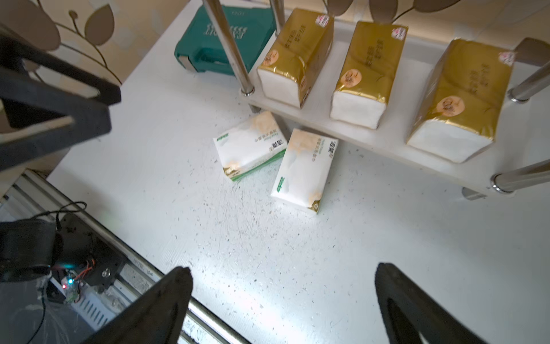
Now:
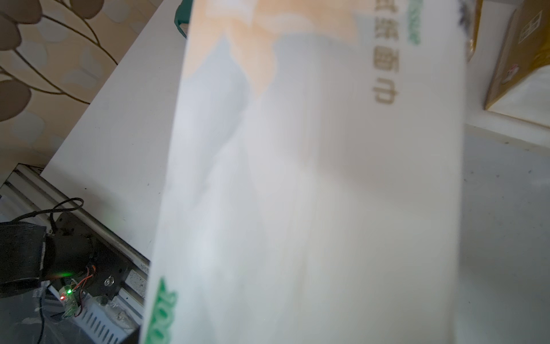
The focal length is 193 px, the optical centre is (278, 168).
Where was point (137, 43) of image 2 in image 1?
[140, 68]
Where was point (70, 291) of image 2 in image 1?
[71, 280]
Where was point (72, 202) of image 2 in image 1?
[76, 205]
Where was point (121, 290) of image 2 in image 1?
[116, 281]
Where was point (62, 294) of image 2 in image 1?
[63, 284]
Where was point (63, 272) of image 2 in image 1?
[67, 263]
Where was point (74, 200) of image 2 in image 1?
[78, 203]
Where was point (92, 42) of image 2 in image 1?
[100, 65]
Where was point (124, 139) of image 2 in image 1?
[125, 152]
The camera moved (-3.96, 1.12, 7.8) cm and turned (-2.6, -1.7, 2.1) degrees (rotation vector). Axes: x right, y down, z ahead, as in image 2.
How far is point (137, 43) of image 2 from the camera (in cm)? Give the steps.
In image 1: (140, 68)
Lens distortion: small, but non-square pixels can throw off triangulation
Depth by eye ≈ 50.5 cm
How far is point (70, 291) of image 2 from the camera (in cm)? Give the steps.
In image 1: (71, 280)
Lens distortion: small, but non-square pixels can throw off triangulation
Depth by eye ≈ 32.6 cm
